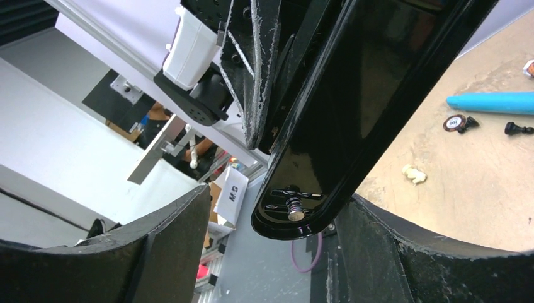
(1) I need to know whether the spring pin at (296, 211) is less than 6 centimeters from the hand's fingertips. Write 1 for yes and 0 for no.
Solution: 1
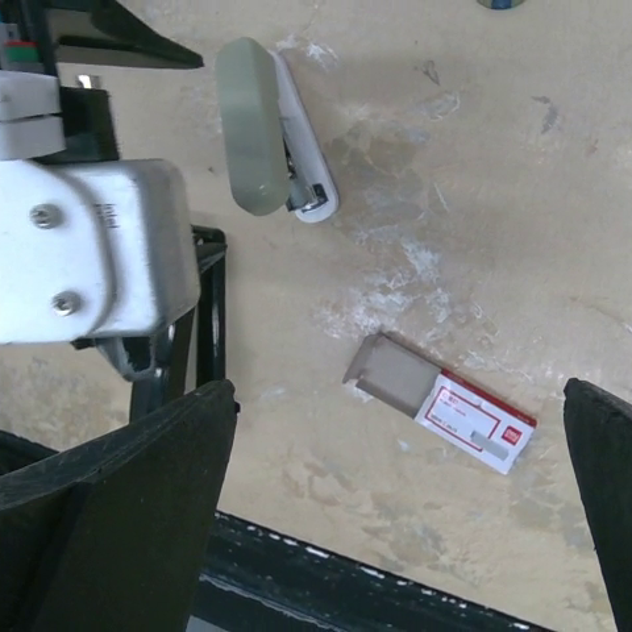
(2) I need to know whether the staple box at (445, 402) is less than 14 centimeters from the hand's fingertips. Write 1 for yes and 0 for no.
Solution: 0
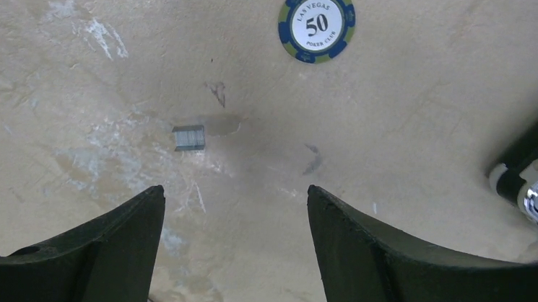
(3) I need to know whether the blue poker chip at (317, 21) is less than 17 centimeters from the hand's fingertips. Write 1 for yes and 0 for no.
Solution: 1
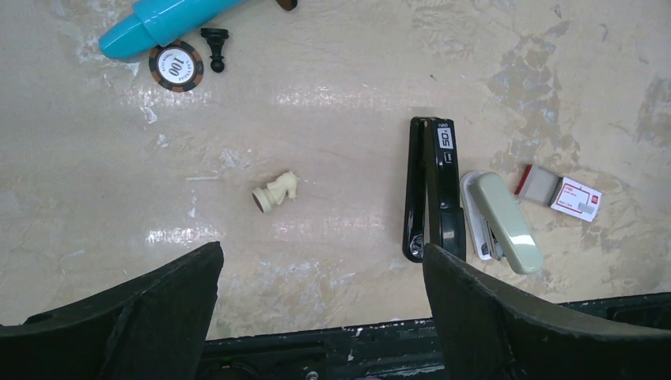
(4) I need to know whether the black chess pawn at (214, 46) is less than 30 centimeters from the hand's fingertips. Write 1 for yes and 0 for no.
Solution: 1
